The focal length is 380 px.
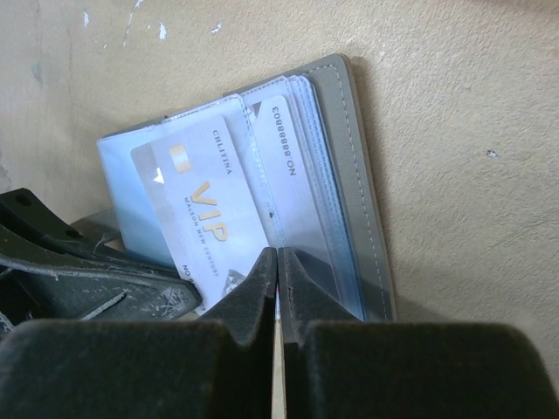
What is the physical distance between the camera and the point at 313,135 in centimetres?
12.8

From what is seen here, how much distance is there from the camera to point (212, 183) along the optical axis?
159 mm

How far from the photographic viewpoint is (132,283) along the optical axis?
17.7 cm

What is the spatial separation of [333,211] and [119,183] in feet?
0.404

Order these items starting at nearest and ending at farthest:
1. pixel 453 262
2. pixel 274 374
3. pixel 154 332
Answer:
pixel 154 332, pixel 274 374, pixel 453 262

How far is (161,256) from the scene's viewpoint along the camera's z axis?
195 millimetres

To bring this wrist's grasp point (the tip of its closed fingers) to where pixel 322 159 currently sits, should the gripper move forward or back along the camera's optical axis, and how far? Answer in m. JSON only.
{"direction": "back", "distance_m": 0.021}

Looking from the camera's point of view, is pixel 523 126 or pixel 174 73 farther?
pixel 174 73

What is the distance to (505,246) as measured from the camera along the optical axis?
10.9 centimetres

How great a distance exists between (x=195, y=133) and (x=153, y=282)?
7.3 cm

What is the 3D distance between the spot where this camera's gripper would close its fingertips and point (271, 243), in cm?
0.5

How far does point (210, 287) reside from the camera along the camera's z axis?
176 mm

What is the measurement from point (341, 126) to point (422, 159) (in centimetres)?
2.8

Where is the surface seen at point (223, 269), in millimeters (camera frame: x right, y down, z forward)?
(-25, 27, 170)

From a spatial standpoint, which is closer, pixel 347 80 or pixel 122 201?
pixel 347 80

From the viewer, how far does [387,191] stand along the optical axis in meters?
0.128

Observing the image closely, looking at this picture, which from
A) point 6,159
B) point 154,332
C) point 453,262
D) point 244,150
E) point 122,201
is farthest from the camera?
point 6,159

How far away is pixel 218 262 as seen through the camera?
0.556 feet

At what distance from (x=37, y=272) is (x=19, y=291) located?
0.072 feet

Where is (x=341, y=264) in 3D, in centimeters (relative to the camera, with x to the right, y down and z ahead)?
(2.3, 2.0, 13.7)

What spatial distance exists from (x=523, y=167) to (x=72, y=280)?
187 millimetres

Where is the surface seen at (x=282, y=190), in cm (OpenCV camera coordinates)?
(0.1, -0.7, 14.1)

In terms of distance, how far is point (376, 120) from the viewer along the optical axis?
125 mm

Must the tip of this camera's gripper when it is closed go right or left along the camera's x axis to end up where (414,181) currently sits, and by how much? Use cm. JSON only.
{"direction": "right", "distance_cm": 4.4}

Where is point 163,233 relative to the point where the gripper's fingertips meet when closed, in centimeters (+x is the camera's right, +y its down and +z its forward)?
(-5.5, -0.6, 3.2)

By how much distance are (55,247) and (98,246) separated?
20 millimetres
